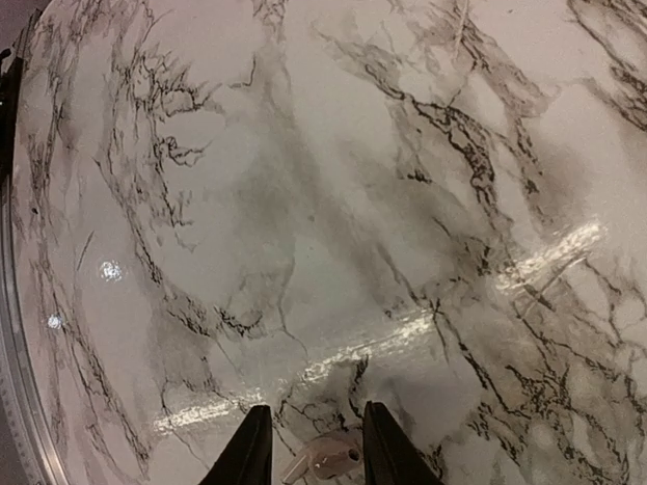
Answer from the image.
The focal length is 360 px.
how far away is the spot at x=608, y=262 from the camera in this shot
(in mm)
85 millimeters or so.
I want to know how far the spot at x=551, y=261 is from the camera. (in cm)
About 9.2 centimeters from the camera.
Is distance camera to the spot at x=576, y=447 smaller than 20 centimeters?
yes
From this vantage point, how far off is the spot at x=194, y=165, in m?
Estimated at 0.147 meters.
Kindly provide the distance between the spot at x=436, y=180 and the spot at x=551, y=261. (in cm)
About 4.4 centimeters apart.
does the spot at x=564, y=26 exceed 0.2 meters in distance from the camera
no
